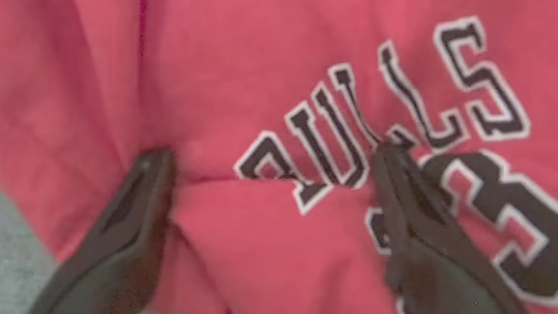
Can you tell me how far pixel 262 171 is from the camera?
0.10 m

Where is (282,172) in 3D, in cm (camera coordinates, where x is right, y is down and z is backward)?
(0.1, 0.3, -9.8)

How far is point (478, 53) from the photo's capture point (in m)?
0.09

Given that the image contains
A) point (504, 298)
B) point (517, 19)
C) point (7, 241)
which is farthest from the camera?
point (7, 241)

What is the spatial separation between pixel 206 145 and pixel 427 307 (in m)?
0.05

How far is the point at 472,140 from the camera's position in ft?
0.30

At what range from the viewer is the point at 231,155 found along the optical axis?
99 mm

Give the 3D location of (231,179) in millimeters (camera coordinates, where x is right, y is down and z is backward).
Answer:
(-9, 4, -99)

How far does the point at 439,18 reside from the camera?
9.0cm

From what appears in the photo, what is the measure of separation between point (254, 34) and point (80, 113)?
0.04 metres

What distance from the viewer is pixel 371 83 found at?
96 mm

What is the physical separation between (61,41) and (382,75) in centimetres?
6.6

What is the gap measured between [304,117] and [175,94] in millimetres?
27

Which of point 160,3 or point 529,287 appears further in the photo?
point 160,3

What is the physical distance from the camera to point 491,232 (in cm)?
8.5

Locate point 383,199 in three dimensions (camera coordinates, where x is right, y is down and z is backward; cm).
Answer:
(1.9, 0.7, -9.1)

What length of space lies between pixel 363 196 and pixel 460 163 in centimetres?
1.8

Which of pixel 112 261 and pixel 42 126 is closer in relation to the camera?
pixel 112 261

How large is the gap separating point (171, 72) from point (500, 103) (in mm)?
62

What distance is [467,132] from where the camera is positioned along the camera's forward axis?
0.09 metres

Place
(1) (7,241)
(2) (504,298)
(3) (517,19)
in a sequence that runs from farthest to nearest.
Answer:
(1) (7,241)
(3) (517,19)
(2) (504,298)

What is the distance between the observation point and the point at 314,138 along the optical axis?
9.7 centimetres

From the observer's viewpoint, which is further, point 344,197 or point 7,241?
point 7,241
